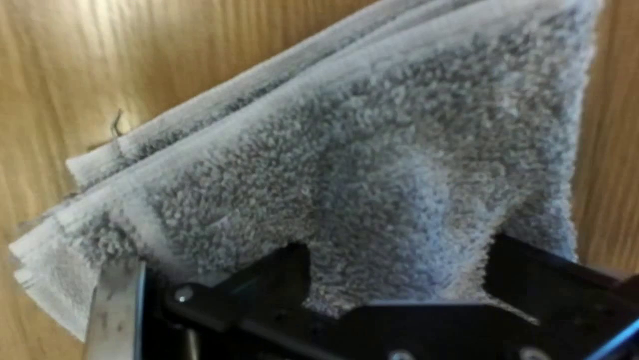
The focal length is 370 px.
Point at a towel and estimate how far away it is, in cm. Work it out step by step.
Pixel: (349, 150)
Opposite edges: (76, 184), (578, 137)
Span in pixels = sqrt((578 - 76)^2 + (184 - 137)^2) = 504 px
Physical span ≈ 16.8 cm
Distance = focal length * physical span / span in pixels = 370 * 16.8 / 504 = 12.3 cm
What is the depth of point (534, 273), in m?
0.116
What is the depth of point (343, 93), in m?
0.116
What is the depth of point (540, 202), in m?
0.132
